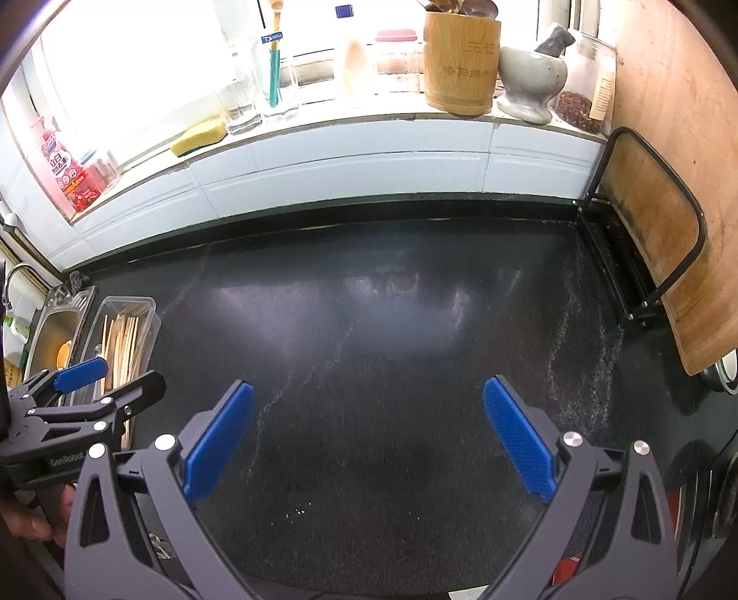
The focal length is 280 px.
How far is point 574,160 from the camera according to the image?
1.053 feet

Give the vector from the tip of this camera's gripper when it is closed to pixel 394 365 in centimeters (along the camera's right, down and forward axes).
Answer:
(2.7, 3.6, 19.3)

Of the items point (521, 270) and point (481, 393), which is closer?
point (481, 393)

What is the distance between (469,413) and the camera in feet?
0.931

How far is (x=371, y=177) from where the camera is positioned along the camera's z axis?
1.270 ft

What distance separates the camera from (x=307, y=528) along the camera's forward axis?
0.232m

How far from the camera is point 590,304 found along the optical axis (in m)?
0.329

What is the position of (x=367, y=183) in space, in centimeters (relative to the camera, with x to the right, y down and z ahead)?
(-0.4, -17.9, 39.8)

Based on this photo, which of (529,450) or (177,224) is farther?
(177,224)

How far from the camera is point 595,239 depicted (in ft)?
1.162

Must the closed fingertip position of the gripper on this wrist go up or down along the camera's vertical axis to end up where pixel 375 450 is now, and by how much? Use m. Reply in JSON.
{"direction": "down", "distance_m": 0.121}

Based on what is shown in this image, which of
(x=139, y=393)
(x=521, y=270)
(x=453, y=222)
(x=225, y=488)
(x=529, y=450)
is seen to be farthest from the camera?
(x=453, y=222)

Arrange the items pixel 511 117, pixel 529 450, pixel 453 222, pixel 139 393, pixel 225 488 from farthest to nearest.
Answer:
pixel 453 222 > pixel 511 117 > pixel 225 488 > pixel 139 393 > pixel 529 450

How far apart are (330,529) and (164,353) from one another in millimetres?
352

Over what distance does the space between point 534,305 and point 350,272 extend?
26.1 cm

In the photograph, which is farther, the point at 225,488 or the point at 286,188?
the point at 286,188

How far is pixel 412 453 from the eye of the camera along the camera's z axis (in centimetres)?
26.9

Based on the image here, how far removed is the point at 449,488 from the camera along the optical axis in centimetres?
24.4

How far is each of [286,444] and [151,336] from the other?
297 millimetres

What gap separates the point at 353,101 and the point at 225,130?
0.637 ft

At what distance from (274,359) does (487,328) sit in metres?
0.271

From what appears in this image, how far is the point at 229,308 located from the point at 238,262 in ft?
0.287

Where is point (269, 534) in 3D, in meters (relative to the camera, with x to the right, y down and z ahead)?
(-0.115, 0.264, 0.227)

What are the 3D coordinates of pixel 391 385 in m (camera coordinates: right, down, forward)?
(0.024, 0.093, 0.310)

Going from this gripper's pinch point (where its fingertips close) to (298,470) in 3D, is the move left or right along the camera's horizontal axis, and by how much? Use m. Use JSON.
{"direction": "left", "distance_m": 0.081}

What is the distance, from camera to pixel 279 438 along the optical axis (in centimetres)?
28.8

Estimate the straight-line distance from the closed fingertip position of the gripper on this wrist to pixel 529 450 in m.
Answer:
0.077
